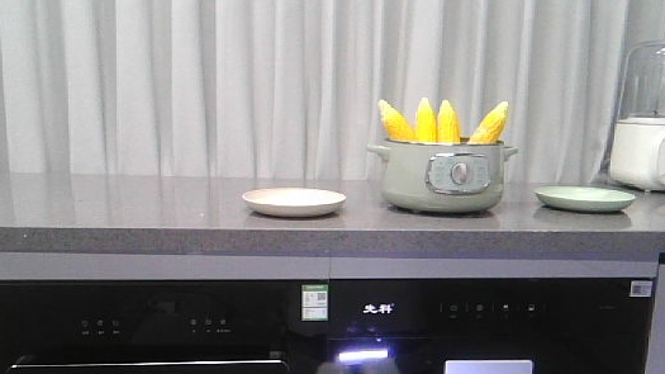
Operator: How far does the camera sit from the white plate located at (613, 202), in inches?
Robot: 48.1 in
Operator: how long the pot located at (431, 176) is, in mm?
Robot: 226 mm
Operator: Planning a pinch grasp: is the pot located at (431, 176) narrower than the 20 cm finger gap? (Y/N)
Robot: Y
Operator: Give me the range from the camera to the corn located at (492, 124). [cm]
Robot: 122.5 cm
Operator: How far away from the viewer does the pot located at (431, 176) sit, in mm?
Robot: 1133 mm
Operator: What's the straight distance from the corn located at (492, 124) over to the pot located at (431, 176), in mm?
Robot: 193 mm
